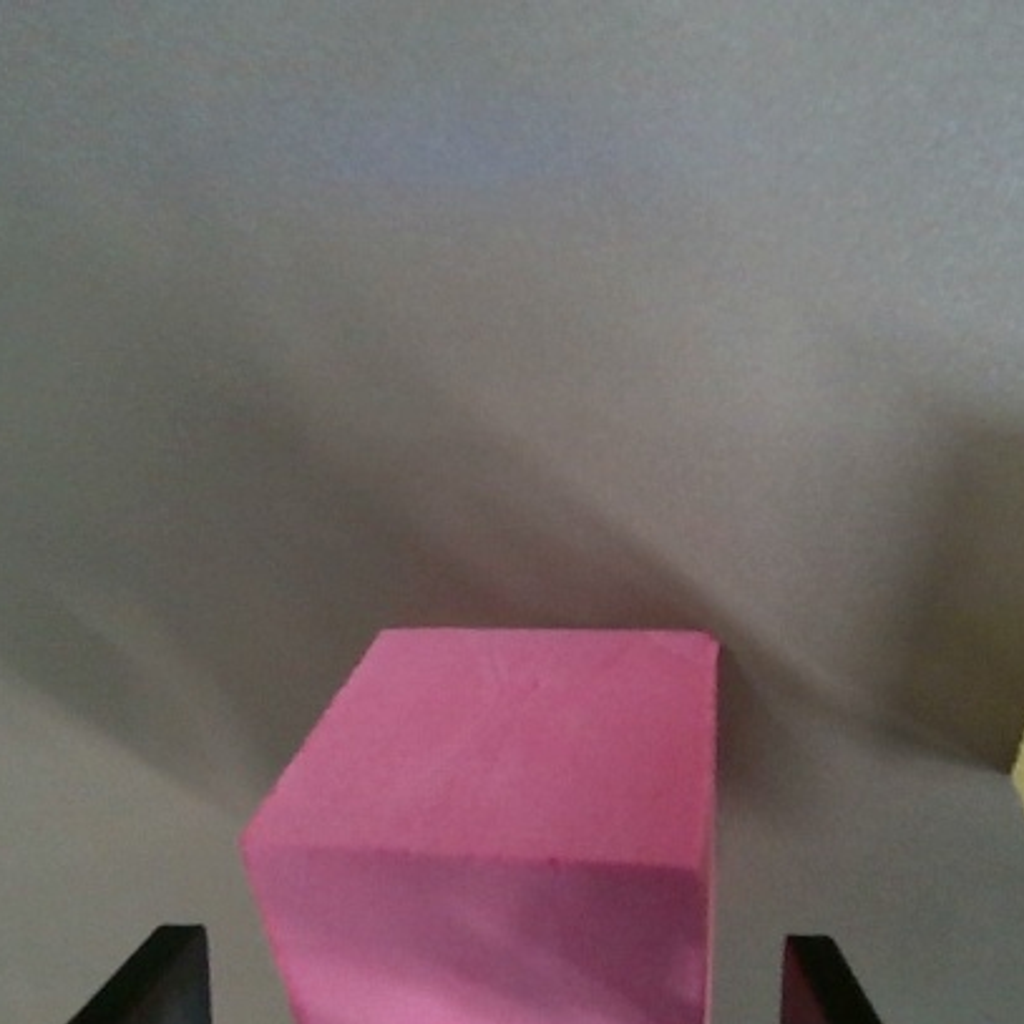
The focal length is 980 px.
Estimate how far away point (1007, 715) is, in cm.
15.9
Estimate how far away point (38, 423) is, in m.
0.17
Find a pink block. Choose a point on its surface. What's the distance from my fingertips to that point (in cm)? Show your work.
Where the fingertips would meet: pixel (497, 983), depth ≈ 16.4 cm
Pink block: pixel (501, 894), depth ≈ 11.8 cm
Forward = object depth - fingertip depth = 11.8 - 16.4 = -4.6 cm
Right of the fingertips ≈ 0.3 cm
Down from the fingertips ≈ -2.8 cm
Straight-line distance = √(forward² + right² + down²) = √((-4.6)² + 0.3² + (-2.8)²) = 5.4 cm
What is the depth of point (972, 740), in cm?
16.3
